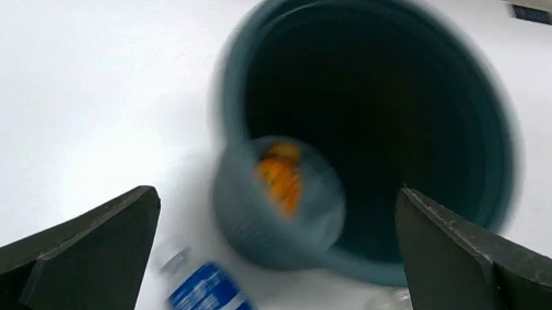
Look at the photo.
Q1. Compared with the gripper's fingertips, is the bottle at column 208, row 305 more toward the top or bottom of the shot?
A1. The bottle at column 208, row 305 is closer to the bottom edge than the gripper's fingertips.

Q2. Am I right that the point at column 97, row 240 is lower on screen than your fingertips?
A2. Yes.

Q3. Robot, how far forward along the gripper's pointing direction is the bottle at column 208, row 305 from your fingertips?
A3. That'd be 2.2 in.

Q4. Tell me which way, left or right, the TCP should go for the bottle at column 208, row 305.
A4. Left.

